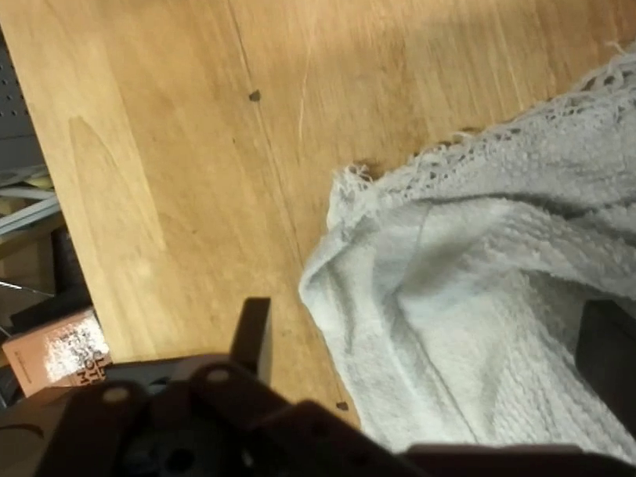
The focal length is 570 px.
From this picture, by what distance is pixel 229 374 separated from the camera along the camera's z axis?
115 millimetres

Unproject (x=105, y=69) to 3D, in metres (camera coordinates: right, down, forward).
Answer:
(-0.109, -0.087, 0.294)

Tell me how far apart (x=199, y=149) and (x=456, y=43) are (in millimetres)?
131

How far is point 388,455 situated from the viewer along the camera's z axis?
8.6cm

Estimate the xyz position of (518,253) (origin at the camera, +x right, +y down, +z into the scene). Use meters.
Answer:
(0.073, 0.005, 0.211)

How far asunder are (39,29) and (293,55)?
0.505 feet

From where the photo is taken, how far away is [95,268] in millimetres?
335

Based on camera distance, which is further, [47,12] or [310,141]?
[47,12]

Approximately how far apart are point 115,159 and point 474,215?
191 millimetres

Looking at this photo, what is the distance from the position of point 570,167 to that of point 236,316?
0.572 feet

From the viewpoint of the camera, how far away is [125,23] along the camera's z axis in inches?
11.10

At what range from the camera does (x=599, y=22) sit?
0.635ft

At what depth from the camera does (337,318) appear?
266 millimetres

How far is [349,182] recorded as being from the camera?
248 millimetres

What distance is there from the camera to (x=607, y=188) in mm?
203

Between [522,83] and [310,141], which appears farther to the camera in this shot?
[310,141]

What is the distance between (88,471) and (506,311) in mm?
174

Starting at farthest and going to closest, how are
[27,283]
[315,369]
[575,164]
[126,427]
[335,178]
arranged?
[27,283]
[315,369]
[335,178]
[575,164]
[126,427]

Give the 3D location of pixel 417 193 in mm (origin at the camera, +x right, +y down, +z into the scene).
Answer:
(41, -18, 233)

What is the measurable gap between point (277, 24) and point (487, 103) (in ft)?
0.314

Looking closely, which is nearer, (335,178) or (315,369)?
(335,178)

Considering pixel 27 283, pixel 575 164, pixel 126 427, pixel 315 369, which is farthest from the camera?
pixel 27 283

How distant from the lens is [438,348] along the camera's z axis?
250 millimetres
